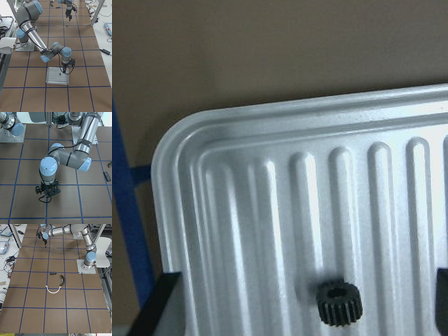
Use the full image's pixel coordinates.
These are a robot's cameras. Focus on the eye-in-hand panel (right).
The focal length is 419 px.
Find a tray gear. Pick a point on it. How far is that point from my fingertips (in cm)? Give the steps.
Where the fingertips would meet: pixel (307, 283), depth: about 16.0 cm
Tray gear: pixel (338, 302), depth: about 19.7 cm
Ahead = object depth - fingertip depth = 19.7 - 16.0 = 3.7 cm
Right of the fingertips: about 1.7 cm
Down from the fingertips: about 2.3 cm
Straight-line distance = sqrt(ahead^2 + right^2 + down^2) = sqrt(3.7^2 + 1.7^2 + 2.3^2) = 4.7 cm
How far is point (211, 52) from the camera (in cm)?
19.6
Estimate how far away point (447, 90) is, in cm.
20.8
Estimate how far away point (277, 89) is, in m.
0.20
